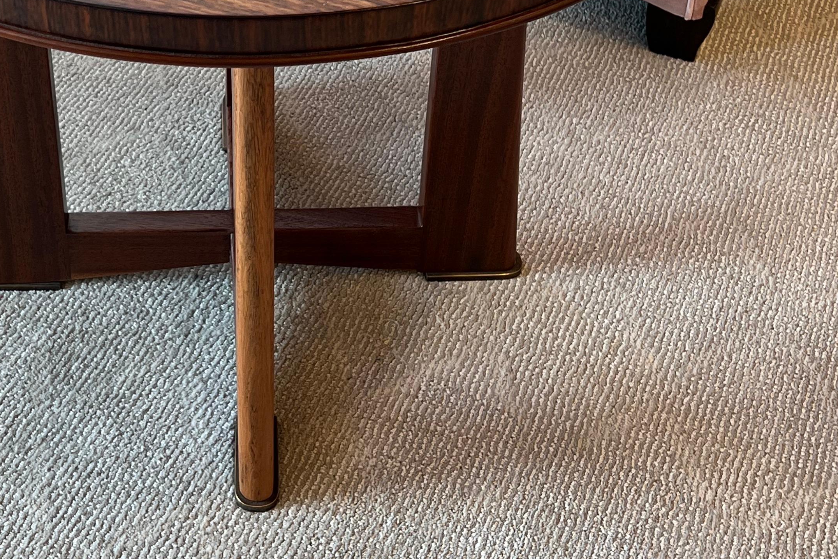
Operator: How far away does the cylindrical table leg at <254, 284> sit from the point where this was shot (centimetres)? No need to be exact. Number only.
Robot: 161
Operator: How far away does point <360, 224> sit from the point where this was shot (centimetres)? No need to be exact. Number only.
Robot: 185
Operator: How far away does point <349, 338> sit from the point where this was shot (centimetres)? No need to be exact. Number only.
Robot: 184
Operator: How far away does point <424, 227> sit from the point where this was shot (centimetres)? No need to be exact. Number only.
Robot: 185
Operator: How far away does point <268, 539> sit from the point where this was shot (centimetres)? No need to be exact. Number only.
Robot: 167
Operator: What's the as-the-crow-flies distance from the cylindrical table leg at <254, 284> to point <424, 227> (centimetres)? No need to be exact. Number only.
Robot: 29
